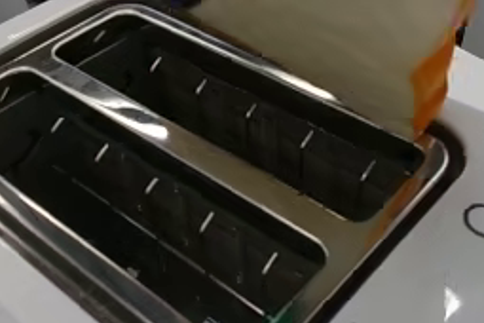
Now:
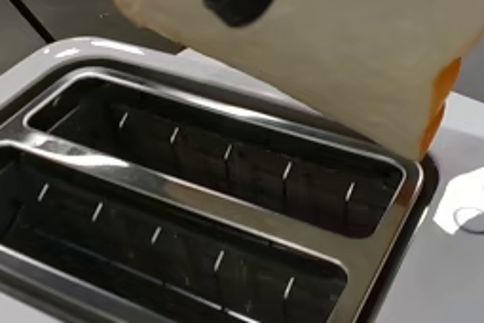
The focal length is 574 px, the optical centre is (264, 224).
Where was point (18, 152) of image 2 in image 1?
[41, 82]
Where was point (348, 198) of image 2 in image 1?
[364, 177]
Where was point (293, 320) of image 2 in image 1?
[276, 298]
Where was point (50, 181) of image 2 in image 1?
[68, 116]
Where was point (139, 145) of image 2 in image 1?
[171, 93]
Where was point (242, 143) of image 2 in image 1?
[266, 103]
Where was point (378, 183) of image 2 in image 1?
[398, 166]
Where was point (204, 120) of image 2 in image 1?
[232, 73]
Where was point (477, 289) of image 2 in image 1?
[466, 300]
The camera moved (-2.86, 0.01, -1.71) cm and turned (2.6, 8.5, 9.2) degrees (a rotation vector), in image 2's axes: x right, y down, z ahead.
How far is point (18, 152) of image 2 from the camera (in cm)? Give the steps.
In image 1: (41, 82)
Lens distortion: small
Corrected for the turn = (41, 82) rotated by (-2.6, -8.5, -9.2) degrees = (-81, 147)
Disparity in x = -81 - 18 = -99 px
Pixels from centre = -81 - 264 = -345 px
Depth = (focal length · move right - pixels from centre · move ahead) / disparity = (574 · (-2.86) - (-345) · (-1.71)) / (-99) = (-1641.64 - 589.95) / (-99) = -2231.59 / (-99) = 22.5 cm
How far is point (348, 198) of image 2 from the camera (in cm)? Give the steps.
In image 1: (364, 177)
Lens distortion: small
Corrected for the turn = (364, 177) rotated by (-2.6, -8.5, -9.2) degrees = (271, 195)
Disparity in x = 271 - 348 = -77 px
Pixels from centre = 271 - 264 = 7 px
Depth = (focal length · move right - pixels from centre · move ahead) / disparity = (574 · (-2.86) - 7 · (-1.71)) / (-77) = (-1641.64 - (-11.97)) / (-77) = -1629.67 / (-77) = 21.2 cm
